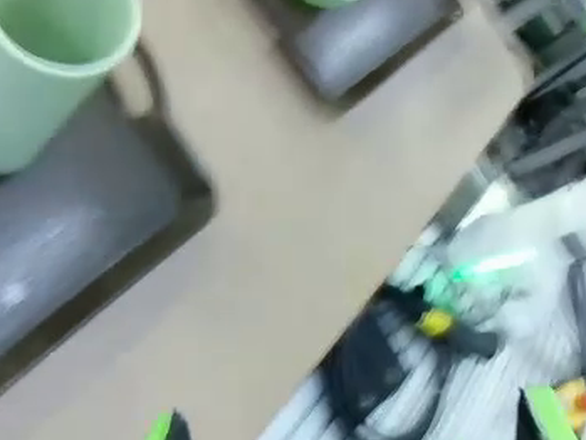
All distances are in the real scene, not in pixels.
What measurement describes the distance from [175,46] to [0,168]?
211 millimetres

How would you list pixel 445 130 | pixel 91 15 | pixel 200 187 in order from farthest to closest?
pixel 445 130 > pixel 200 187 > pixel 91 15

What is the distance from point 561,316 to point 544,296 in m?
0.208

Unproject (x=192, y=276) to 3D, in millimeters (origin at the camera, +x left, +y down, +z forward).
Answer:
(80, 45, 477)

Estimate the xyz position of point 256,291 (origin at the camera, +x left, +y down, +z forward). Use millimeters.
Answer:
(31, 60, 509)

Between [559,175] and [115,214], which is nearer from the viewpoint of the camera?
[115,214]

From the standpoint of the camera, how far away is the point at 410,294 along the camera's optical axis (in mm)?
793

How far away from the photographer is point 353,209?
610 millimetres

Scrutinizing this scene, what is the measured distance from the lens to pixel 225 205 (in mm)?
517

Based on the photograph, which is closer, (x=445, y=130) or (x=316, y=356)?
(x=316, y=356)

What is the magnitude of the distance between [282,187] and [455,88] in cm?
36.6

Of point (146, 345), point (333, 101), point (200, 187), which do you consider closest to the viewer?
point (146, 345)

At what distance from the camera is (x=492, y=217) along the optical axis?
95.4 cm

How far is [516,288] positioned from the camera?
0.916m

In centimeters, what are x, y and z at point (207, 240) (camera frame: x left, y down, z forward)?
(7.0, 1.7, 49.5)

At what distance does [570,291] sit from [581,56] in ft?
4.517

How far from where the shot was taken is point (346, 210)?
0.603 m

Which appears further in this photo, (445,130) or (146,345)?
(445,130)

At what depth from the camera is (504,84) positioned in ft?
2.951

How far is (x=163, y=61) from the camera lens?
519 mm

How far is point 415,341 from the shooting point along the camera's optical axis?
0.817 m

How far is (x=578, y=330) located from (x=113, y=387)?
0.988 metres

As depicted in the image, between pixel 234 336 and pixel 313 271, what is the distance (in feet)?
0.351
